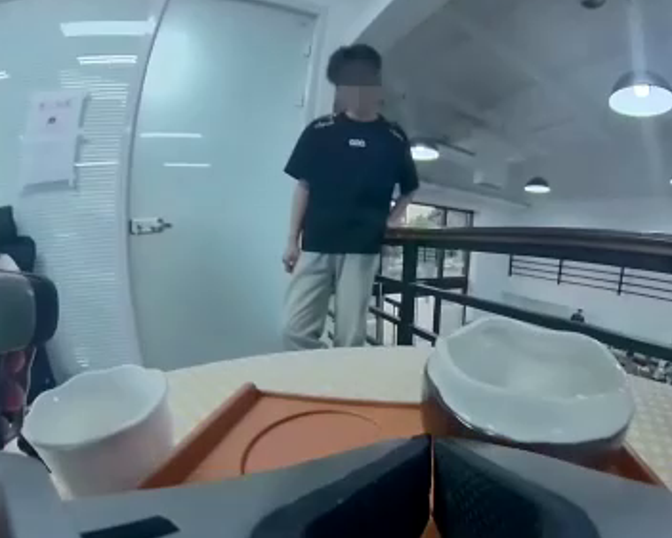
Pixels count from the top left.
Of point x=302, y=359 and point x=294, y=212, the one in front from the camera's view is point x=302, y=359.
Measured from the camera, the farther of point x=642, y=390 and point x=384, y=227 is point x=384, y=227.
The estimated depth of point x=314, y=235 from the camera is 1.29 m.
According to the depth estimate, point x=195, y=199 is 1.51 m from the camera.
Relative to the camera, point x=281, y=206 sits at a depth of 1.66 m.
